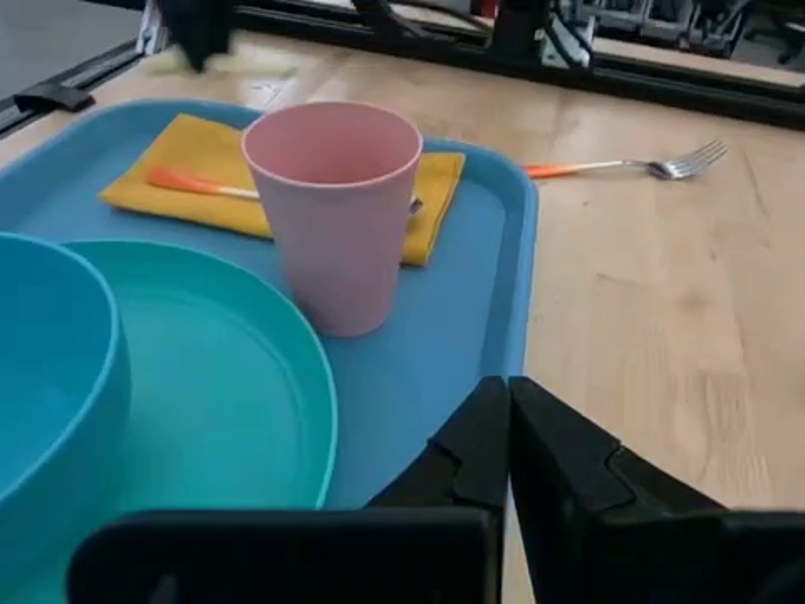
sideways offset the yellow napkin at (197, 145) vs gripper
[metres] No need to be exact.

left: 0.21 m

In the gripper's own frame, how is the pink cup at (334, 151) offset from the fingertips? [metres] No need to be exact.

left: 0.07 m, up: 0.03 m, forward: 0.20 m

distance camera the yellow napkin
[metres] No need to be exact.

0.42 m

